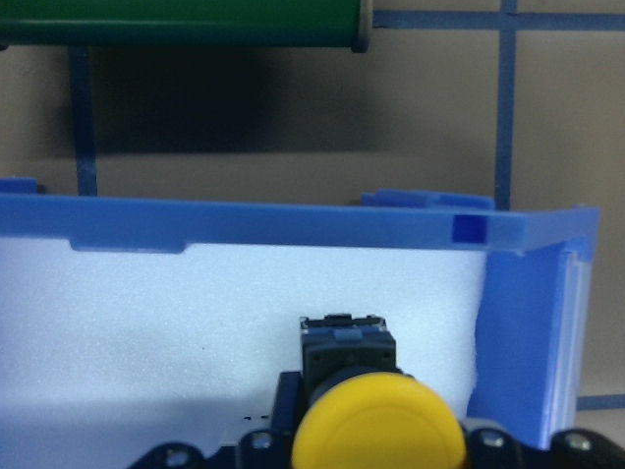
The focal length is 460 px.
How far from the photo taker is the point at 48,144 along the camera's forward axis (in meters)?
0.248

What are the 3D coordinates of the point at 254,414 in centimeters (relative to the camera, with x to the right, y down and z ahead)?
(-3.2, 9.8, 24.8)

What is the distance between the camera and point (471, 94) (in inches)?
10.34

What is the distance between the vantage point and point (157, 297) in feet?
0.781

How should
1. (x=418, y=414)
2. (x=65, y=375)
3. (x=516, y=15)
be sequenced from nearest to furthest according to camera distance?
(x=418, y=414) → (x=65, y=375) → (x=516, y=15)

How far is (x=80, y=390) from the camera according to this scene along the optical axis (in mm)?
239

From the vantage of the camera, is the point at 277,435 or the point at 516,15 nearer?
the point at 277,435

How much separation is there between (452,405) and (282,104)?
0.194 metres

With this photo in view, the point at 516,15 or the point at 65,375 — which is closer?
the point at 65,375

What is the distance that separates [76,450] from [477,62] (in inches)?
12.12

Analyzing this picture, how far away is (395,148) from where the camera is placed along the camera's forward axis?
0.862ft

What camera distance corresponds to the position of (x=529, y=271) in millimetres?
225

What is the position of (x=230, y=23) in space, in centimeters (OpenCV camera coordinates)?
(-3.3, -8.5, 18.4)

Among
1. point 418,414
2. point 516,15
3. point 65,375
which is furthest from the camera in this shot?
point 516,15

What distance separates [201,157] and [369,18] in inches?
4.63

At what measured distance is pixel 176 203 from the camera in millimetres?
122

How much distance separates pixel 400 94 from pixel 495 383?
0.548 ft

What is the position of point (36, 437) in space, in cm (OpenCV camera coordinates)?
(-14.6, 10.7, 24.0)

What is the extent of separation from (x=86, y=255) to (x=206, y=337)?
0.074 metres

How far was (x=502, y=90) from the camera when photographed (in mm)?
264

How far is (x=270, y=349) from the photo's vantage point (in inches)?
9.65

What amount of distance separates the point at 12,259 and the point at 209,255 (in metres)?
0.099

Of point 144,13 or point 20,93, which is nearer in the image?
point 144,13
